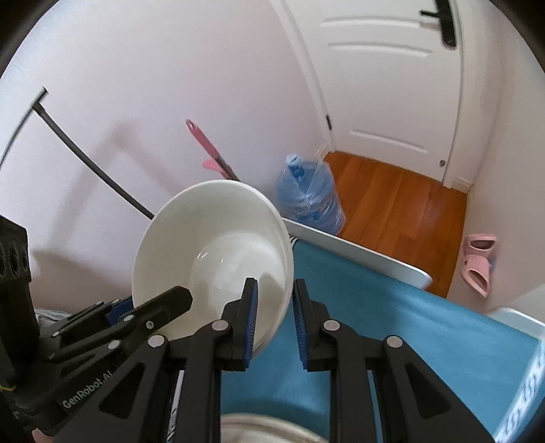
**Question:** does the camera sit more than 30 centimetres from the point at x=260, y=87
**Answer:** Yep.

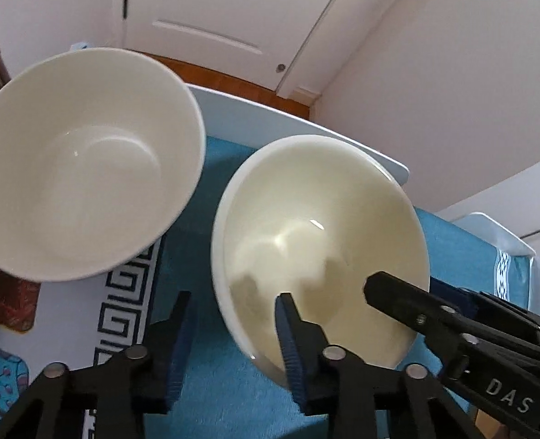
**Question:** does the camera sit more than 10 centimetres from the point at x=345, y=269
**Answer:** Yep.

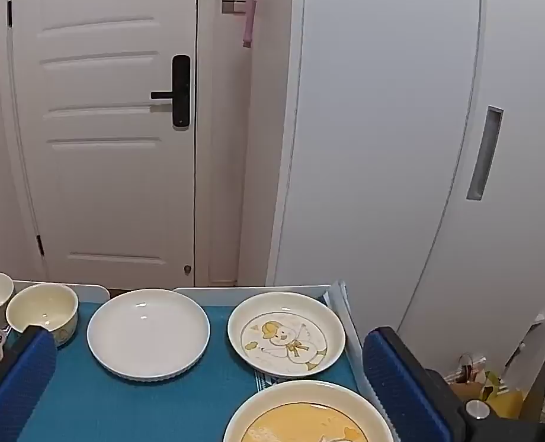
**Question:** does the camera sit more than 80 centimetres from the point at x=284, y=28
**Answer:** Nope.

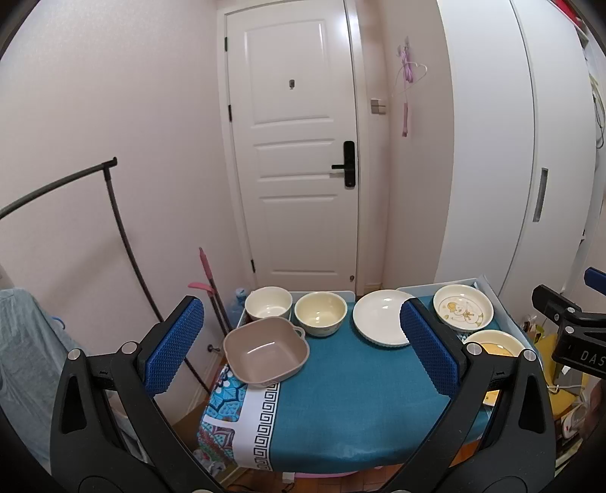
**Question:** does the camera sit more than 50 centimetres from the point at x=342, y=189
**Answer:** Yep.

